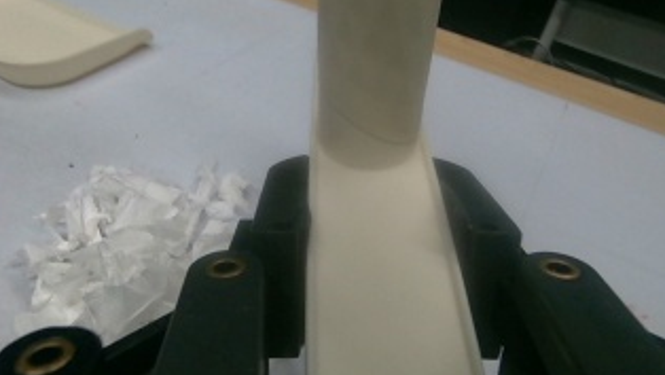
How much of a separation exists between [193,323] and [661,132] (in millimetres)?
423

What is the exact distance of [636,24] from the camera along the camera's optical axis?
1338 mm

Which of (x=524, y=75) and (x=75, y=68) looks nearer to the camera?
(x=75, y=68)

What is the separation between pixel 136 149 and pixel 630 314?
0.259m

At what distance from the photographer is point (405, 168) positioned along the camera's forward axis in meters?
0.100

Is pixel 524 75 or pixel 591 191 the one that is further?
pixel 524 75

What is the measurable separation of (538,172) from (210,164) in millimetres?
203

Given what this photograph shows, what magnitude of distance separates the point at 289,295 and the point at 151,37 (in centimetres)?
32.4

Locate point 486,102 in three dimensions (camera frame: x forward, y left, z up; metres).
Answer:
(0.347, -0.116, 0.064)

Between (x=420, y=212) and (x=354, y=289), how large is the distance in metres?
0.021

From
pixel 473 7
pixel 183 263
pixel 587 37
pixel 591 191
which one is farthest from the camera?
pixel 473 7

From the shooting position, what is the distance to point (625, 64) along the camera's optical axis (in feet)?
4.629

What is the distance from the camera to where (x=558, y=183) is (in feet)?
0.944

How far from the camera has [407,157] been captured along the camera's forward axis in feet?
0.333

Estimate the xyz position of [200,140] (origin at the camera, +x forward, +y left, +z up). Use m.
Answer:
(0.279, 0.081, 0.028)

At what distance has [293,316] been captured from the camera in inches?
3.19

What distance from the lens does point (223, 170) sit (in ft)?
0.861

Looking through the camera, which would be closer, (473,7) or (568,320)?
(568,320)

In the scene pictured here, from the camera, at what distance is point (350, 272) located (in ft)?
0.274

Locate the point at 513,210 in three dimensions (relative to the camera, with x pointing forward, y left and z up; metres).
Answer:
(0.265, -0.104, -0.013)

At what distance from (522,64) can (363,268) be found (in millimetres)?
415

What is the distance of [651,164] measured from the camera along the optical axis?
12.35 inches

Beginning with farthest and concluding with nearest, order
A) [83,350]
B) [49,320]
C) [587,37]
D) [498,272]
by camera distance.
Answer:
1. [587,37]
2. [49,320]
3. [498,272]
4. [83,350]
